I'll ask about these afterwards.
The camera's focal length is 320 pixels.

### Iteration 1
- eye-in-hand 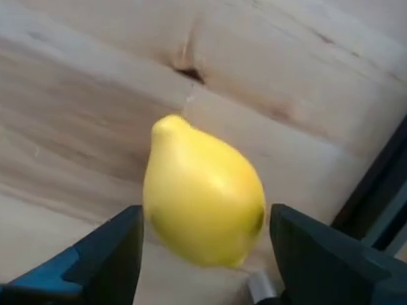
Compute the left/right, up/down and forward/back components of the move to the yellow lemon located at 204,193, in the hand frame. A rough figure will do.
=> left 0 centimetres, then up 1 centimetre, then forward 0 centimetres

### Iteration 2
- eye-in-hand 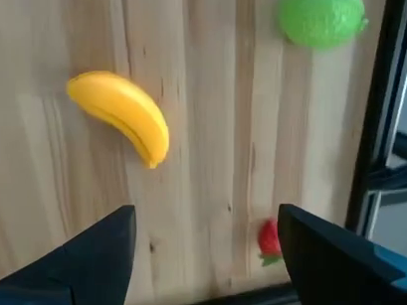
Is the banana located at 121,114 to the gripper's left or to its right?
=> left
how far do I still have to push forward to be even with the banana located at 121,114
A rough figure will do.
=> 15 centimetres

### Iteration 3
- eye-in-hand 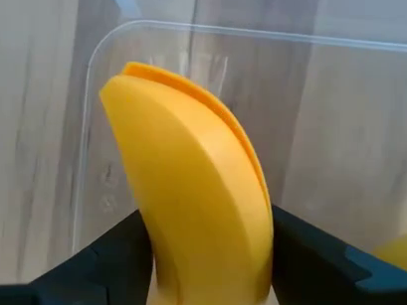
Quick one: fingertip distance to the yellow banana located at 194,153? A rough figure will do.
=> 4 centimetres

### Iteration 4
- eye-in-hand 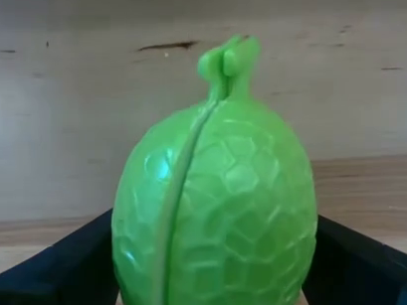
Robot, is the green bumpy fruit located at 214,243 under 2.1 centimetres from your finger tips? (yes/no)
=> no

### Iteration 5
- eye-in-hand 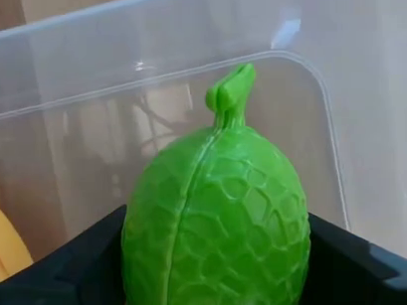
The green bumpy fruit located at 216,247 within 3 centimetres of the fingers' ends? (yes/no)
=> no
